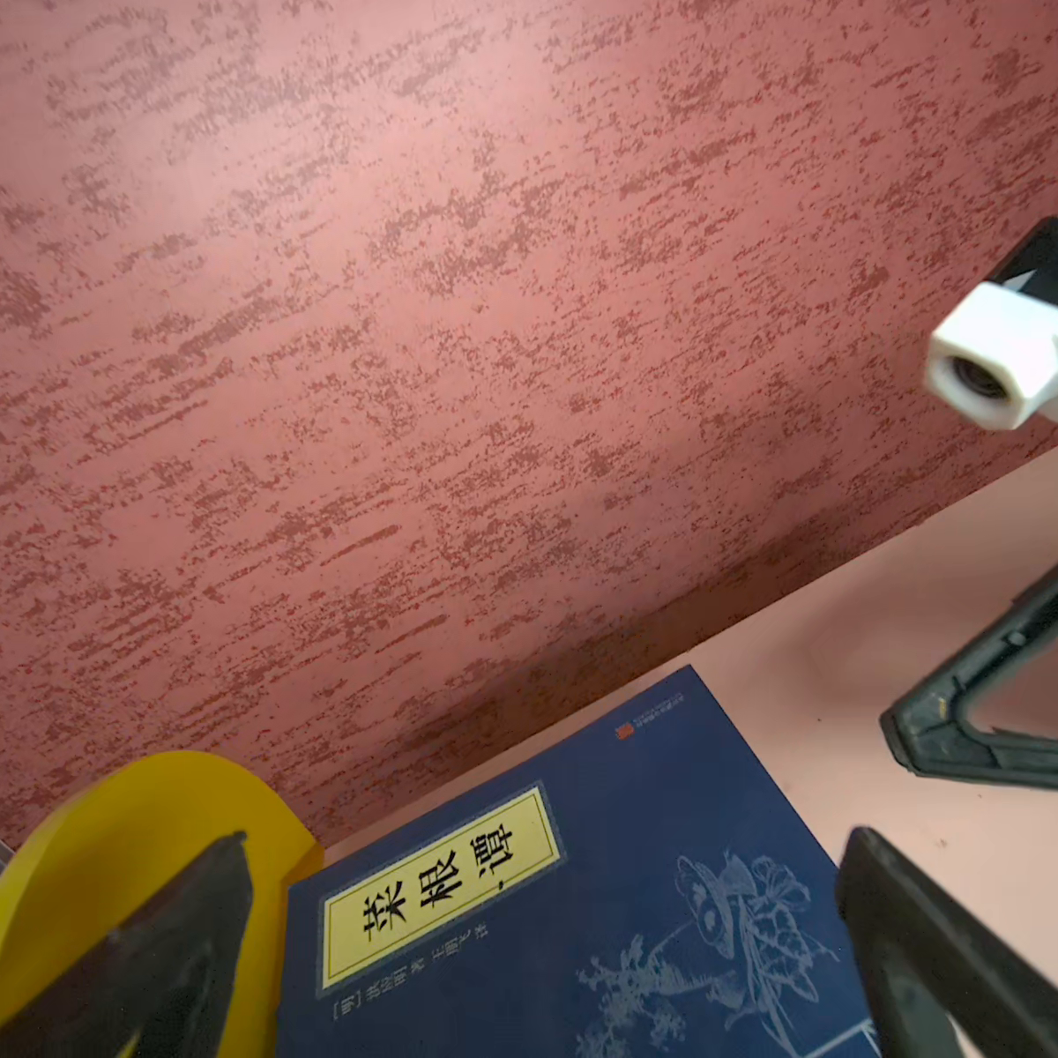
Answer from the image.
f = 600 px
The estimated width of the yellow label located at <500, 850> is 2.8 cm.
The longest side of the yellow label located at <500, 850> is approximately 9.2 cm.
Of the yellow label located at <500, 850> and the navy book located at <599, 912>, the shallower in depth is the navy book.
